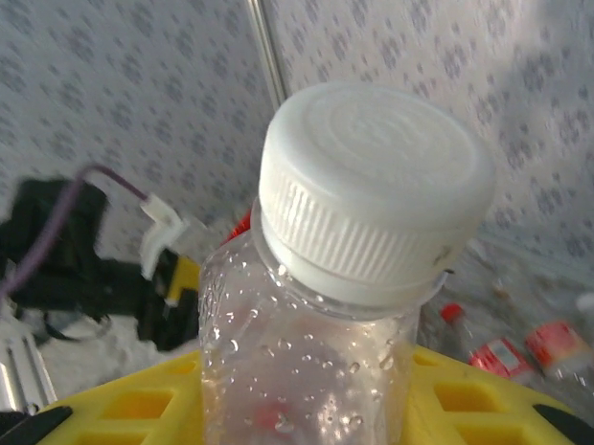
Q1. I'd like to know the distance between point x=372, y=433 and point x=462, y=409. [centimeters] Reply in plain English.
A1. Straight-line distance, point x=372, y=433 to point x=462, y=409: 2.2 centimeters.

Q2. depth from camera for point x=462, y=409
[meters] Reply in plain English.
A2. Point x=462, y=409 is at a depth of 0.071 meters.

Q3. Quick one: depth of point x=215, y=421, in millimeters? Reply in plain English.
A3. Measured from the camera, point x=215, y=421 is 64 millimeters away.

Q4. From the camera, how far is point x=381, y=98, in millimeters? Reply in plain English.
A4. Point x=381, y=98 appears at a camera distance of 69 millimeters.

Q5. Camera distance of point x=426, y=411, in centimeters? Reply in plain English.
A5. Measured from the camera, point x=426, y=411 is 6.1 centimeters away.

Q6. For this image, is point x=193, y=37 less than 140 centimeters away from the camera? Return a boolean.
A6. True

